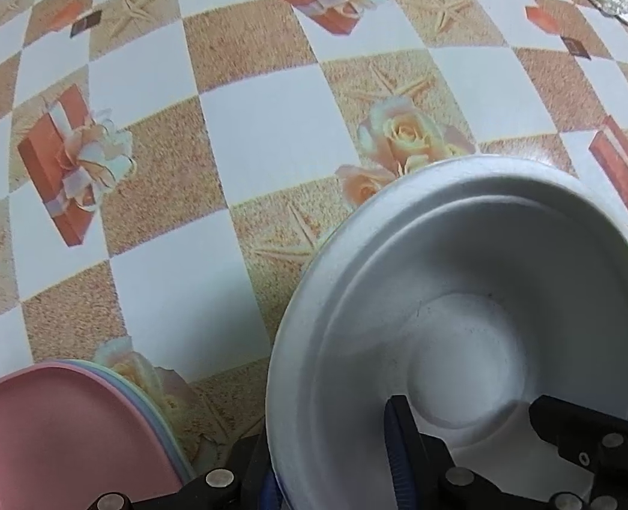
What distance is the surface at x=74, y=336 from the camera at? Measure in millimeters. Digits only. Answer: 141
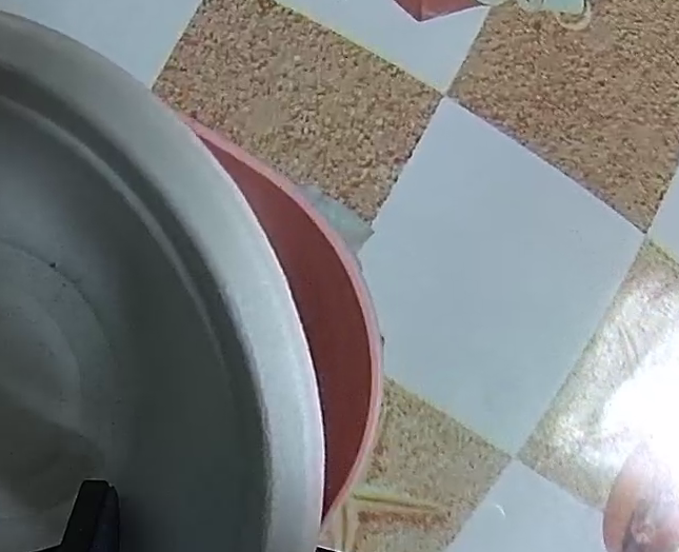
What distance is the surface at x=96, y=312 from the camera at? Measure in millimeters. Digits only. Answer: 103
